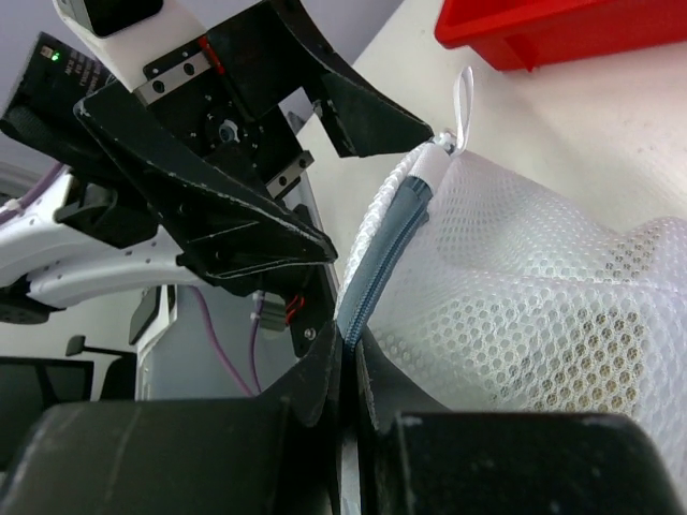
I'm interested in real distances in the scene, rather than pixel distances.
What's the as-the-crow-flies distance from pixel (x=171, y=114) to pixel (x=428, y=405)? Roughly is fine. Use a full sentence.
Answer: As the crow flies, pixel (x=171, y=114) to pixel (x=428, y=405) is 20 cm.
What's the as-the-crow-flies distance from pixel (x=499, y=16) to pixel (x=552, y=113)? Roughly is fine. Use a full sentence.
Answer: As the crow flies, pixel (x=499, y=16) to pixel (x=552, y=113) is 9 cm.
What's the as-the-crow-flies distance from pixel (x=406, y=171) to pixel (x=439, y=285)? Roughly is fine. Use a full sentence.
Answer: As the crow flies, pixel (x=406, y=171) to pixel (x=439, y=285) is 4 cm.
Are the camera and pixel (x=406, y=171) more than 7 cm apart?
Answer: Yes
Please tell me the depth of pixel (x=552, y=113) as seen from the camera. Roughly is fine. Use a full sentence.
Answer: Seen from the camera, pixel (x=552, y=113) lies at a depth of 34 cm.
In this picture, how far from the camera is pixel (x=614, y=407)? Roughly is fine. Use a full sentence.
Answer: From where the picture was taken, pixel (x=614, y=407) is about 14 cm away.
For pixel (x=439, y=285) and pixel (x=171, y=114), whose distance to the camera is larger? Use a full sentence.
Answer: Comparing pixel (x=171, y=114) and pixel (x=439, y=285), the more distant object is pixel (x=171, y=114).
